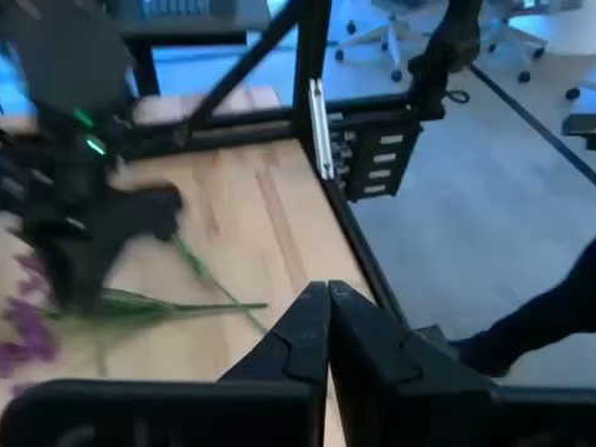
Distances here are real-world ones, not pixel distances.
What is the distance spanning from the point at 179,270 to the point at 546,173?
204.6 centimetres

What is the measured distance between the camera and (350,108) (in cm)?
73.2

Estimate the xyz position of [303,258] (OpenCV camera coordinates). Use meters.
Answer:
(0.006, 0.048, 0.545)

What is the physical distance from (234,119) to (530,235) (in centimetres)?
153.2

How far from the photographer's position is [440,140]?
2095 mm

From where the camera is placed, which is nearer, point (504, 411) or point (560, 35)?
point (504, 411)

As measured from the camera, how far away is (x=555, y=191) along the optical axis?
1.931 m

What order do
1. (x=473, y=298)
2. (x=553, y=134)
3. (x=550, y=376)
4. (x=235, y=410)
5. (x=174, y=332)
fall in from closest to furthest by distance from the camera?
(x=235, y=410) < (x=174, y=332) < (x=550, y=376) < (x=473, y=298) < (x=553, y=134)

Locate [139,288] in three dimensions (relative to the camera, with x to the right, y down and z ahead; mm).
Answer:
(-198, 81, 489)

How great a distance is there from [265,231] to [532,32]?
2.859 m

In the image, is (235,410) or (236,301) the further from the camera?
(236,301)

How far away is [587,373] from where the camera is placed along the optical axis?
1367 millimetres

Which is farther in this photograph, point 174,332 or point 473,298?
point 473,298

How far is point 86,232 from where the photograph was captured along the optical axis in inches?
11.26

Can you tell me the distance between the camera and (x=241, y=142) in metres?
0.676

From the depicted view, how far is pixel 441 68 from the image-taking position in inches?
27.03

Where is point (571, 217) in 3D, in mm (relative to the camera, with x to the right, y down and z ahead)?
(1203, -24, 1827)

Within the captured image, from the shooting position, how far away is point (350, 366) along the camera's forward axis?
0.077m

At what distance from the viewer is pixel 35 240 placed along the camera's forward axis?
291 millimetres

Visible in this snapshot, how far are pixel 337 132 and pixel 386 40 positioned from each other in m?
2.051

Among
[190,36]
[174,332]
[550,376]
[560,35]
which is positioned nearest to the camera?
[174,332]

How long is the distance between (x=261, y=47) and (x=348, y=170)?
1.007 ft

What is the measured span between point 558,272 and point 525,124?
992 mm
